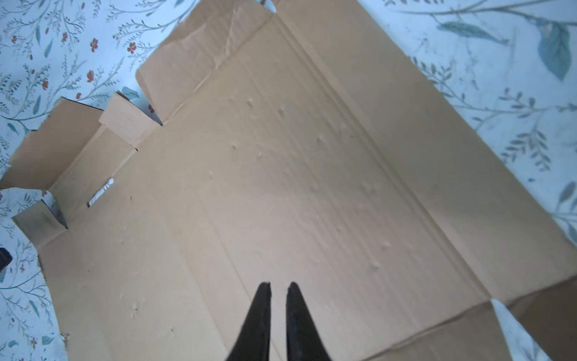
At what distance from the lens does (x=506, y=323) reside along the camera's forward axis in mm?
145

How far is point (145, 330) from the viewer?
232 millimetres

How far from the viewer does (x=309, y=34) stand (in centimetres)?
18.2

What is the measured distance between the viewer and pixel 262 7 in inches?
7.69

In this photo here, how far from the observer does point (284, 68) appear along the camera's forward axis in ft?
0.621

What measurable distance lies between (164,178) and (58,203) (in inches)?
7.99

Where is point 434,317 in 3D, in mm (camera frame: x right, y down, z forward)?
(103, 91, 156)

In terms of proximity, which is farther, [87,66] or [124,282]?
[87,66]

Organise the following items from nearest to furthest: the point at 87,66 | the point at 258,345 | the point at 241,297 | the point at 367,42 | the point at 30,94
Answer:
the point at 258,345, the point at 367,42, the point at 241,297, the point at 87,66, the point at 30,94

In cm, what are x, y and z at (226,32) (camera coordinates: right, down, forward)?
(-6.4, -14.2, 20.7)

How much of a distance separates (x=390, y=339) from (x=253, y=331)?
5.78 inches

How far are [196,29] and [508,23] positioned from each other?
26.2 cm

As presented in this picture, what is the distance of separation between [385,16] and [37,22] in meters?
0.506

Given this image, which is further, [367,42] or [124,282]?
[124,282]

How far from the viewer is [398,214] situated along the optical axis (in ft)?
0.534

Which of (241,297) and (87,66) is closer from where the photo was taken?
(241,297)

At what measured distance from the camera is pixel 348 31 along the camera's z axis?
0.173 meters

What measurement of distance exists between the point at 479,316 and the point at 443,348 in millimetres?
32

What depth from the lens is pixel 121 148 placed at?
0.814 feet

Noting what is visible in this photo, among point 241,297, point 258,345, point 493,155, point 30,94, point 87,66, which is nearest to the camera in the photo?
point 258,345

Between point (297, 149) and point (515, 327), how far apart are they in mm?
183

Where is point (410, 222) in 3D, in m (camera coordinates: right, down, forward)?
(0.090, 0.029, 0.161)

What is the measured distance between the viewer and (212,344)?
0.676 feet
